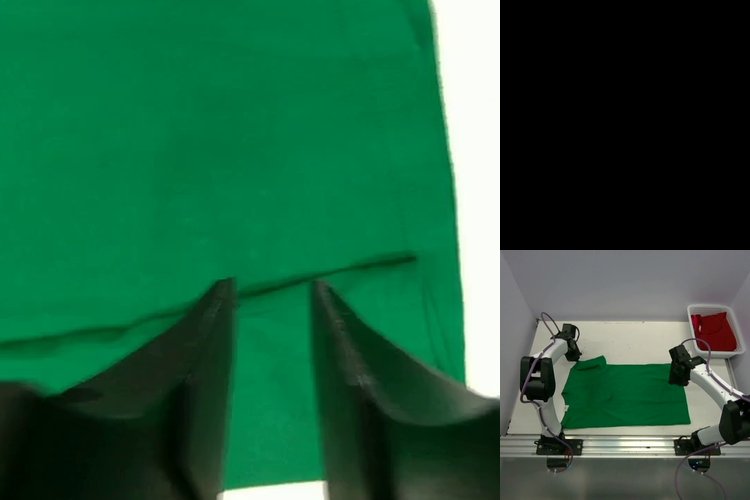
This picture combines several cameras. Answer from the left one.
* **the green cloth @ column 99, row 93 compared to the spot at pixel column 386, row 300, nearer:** The green cloth @ column 99, row 93.
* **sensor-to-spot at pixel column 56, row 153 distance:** 217 mm.
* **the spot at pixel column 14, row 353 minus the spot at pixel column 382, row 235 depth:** 35 mm.
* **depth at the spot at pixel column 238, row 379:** 272 mm.
